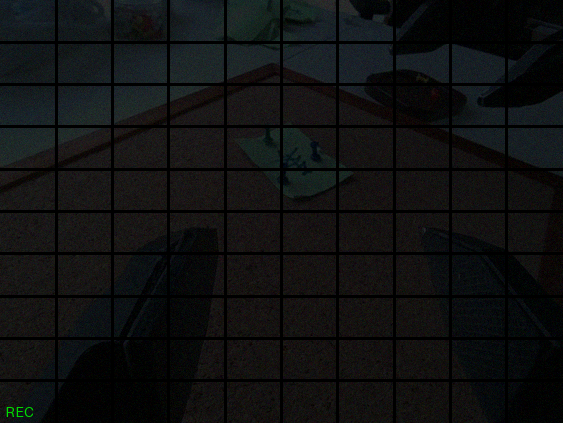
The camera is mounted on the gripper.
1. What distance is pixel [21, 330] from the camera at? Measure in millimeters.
~137mm
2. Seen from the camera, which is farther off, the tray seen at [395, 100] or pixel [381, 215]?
The tray seen at [395, 100]
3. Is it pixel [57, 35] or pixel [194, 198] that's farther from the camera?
Pixel [57, 35]
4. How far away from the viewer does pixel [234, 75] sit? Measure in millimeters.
~352mm
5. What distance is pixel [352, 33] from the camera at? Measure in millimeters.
~527mm
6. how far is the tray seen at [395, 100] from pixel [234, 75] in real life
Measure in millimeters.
~163mm
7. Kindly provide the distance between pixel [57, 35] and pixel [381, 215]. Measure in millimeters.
~333mm
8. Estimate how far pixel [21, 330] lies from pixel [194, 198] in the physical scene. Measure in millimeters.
~102mm
